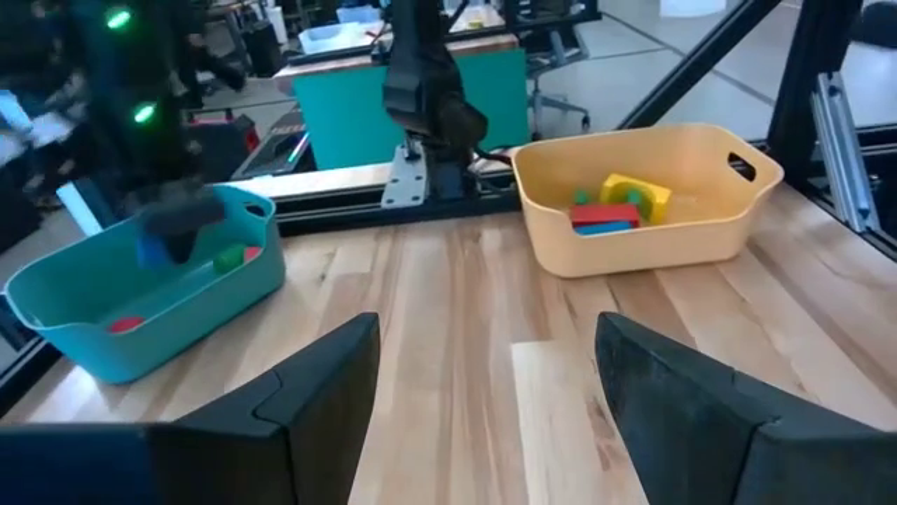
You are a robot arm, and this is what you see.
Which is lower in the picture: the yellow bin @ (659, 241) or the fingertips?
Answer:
the fingertips
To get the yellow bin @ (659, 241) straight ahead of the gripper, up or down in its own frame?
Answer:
down
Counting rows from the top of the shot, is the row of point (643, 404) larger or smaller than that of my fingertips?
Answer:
larger
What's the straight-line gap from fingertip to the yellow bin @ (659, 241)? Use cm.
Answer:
31.0
